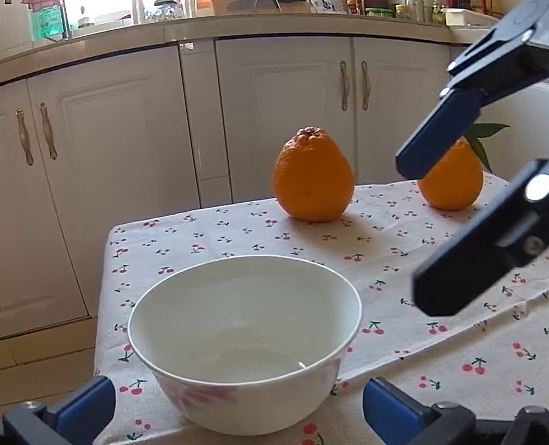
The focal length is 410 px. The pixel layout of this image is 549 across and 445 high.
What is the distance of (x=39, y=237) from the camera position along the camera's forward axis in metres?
0.919

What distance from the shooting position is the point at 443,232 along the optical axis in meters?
0.385

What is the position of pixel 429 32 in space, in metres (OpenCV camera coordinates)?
(0.469, -0.586, 1.065)

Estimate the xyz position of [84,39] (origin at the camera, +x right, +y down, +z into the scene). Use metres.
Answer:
(-0.410, -0.430, 0.775)

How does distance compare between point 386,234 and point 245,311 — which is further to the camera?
point 386,234

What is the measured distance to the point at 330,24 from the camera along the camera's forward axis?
3.166 feet

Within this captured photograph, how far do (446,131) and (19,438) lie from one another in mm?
206

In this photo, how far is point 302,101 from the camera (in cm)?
105.9

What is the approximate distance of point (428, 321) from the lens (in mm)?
252

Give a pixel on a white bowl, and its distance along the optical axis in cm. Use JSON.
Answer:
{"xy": [244, 341], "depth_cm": 23.1}

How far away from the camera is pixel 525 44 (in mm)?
129

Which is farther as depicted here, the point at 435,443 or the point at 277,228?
the point at 277,228

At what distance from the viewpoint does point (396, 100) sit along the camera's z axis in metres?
1.152

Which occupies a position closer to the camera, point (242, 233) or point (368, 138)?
point (242, 233)

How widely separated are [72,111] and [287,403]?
92.2cm

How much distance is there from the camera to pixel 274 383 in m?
0.136

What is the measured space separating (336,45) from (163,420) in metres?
1.061

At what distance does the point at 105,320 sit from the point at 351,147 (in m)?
0.997

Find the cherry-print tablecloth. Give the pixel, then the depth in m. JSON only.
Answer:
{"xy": [488, 355], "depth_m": 0.216}
